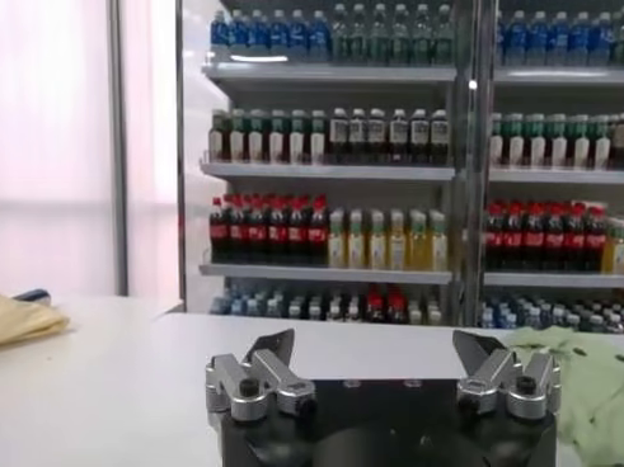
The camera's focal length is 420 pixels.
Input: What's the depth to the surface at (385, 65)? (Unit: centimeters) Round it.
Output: 151
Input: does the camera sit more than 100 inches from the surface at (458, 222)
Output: no
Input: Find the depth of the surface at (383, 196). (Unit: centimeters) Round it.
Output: 173
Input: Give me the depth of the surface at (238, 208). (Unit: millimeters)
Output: 1525
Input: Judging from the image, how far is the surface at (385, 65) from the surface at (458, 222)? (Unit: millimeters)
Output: 634
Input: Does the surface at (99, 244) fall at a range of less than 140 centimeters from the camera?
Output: no
